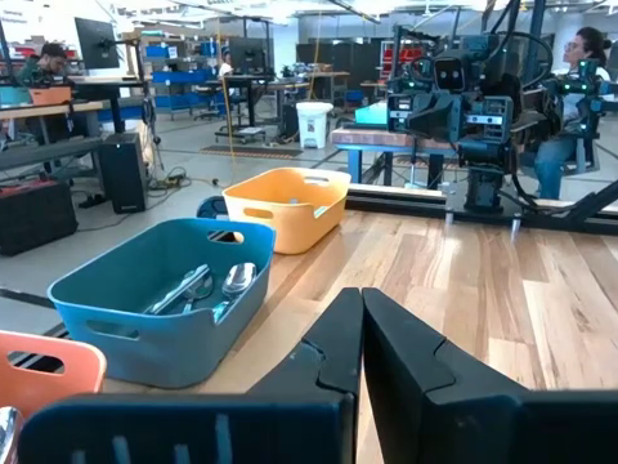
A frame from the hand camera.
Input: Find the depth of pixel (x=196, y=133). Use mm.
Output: 5654 mm
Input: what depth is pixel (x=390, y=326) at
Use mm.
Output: 80 mm
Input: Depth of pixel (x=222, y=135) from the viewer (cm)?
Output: 547.7 cm
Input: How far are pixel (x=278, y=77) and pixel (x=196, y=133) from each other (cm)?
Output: 139.1 cm
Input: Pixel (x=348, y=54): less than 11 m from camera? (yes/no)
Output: Yes
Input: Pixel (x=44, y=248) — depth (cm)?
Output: 281.0 cm
